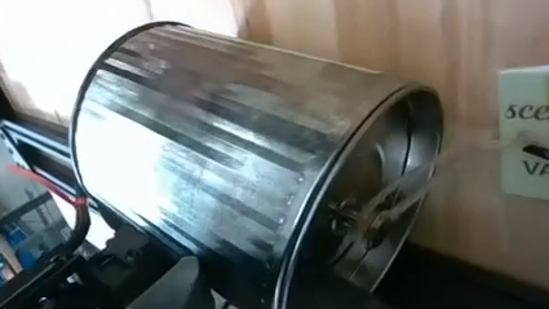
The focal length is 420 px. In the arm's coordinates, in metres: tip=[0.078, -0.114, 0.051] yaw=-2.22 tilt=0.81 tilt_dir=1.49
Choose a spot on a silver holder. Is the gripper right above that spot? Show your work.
Silver holder: at (238, 180)
Spot straight below the gripper: (380, 148)
Error right in the image: about -0.005 m
Error up in the image: about 0.031 m, after correcting for the viewing angle (in raw pixels, the point is below the landing spot)
Image right, in the arm's axes = (cos(yaw), sin(yaw)) = (cos(-2.22), sin(-2.22)) = (-0.605, -0.797)
Image up, in the arm's axes = (-sin(yaw), cos(yaw)) = (0.797, -0.605)
Move = error right * image right + error up * image up = -0.005 * (-0.605, -0.797) + 0.031 * (0.797, -0.605) = (0.028, -0.015) m
Target = tip + move = (0.078, -0.114) + (0.028, -0.015) = (0.106, -0.129) m
Length of the move = sqrt(0.028^2 + (-0.015)^2) = 0.032 m
Lined up (within 0.02 m)? 0.032 >= 0.02, so no
